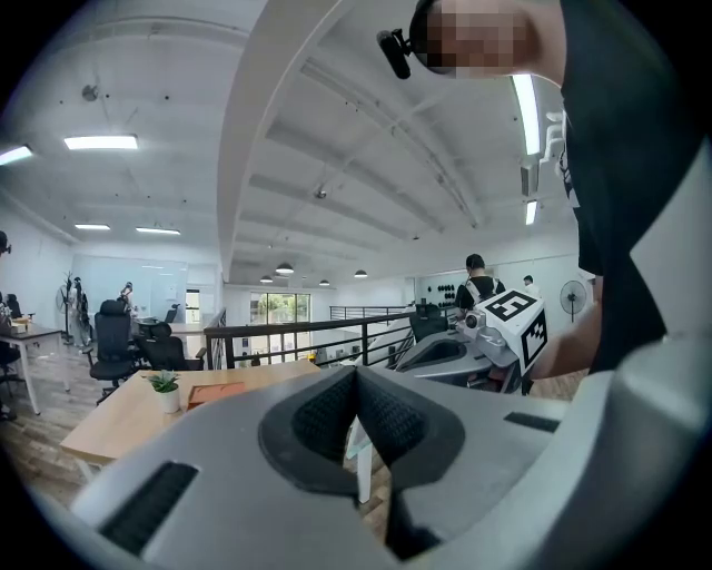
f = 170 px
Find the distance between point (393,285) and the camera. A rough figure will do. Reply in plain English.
Point (393,285) appears at a camera distance of 6.7 meters.
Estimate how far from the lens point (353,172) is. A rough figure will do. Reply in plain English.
From the viewpoint of this photo, point (353,172) is 2.8 meters away.
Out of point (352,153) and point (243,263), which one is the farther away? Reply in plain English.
Comparing point (243,263) and point (352,153), the more distant object is point (243,263).
